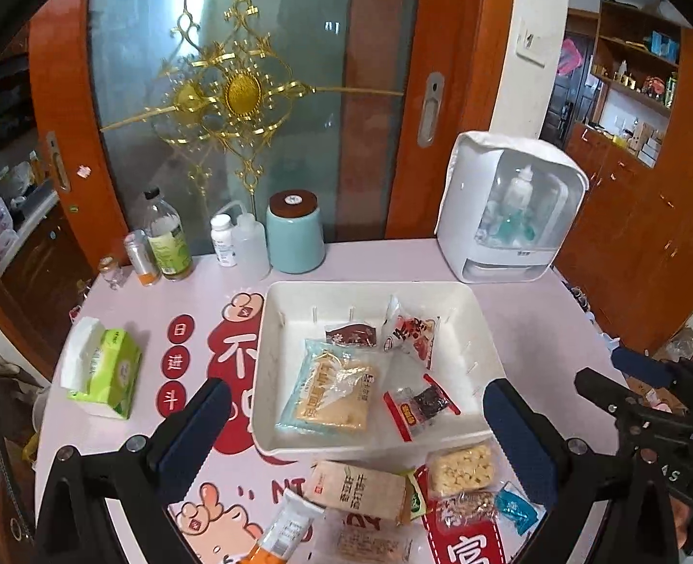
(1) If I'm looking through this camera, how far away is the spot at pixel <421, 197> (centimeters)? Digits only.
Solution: 63.9
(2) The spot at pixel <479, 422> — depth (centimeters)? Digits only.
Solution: 36.7
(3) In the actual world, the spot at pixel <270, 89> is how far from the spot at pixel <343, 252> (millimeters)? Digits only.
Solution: 364
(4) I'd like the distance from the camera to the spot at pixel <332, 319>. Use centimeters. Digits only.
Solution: 49.0
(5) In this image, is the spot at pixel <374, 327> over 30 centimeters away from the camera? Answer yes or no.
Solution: yes
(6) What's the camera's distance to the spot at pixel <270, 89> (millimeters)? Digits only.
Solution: 434
